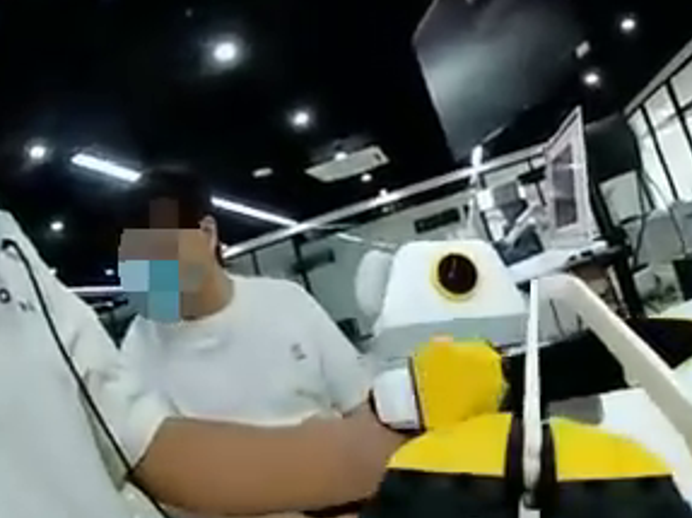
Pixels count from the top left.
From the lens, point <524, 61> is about 0.79 m away.
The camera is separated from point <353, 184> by 5.33 m.
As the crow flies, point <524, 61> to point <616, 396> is 0.61 m.
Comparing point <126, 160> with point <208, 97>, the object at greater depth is point <126, 160>.
